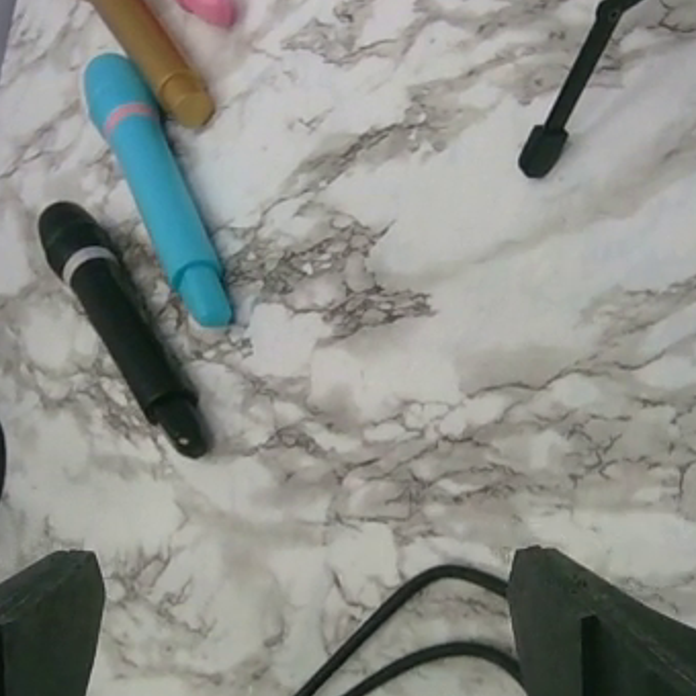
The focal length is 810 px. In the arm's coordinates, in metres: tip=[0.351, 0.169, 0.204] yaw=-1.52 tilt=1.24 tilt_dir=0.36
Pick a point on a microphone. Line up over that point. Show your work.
Microphone: at (82, 261)
Going straight down, the gripper lands at: (663, 610)
Offset right in the picture ≈ -0.329 m
Offset up in the picture ≈ 0.237 m
Picture right, in the arm's axes = (cos(yaw), sin(yaw)) = (cos(-1.52), sin(-1.52)) = (0.051, -0.999)
Picture up, in the arm's axes = (-sin(yaw), cos(yaw)) = (0.999, 0.051)
Move = offset right × picture right + offset up × picture up = -0.329 × (0.051, -0.999) + 0.237 × (0.999, 0.051) = (0.220, 0.341) m
New position = tip + move = (0.351, 0.169) + (0.220, 0.341) = (0.571, 0.510) m
Length of the move = √(0.220² + 0.341²) = 0.406 m
Lined up to begin with (within 0.02 m)? 0.406 ≥ 0.02, so no
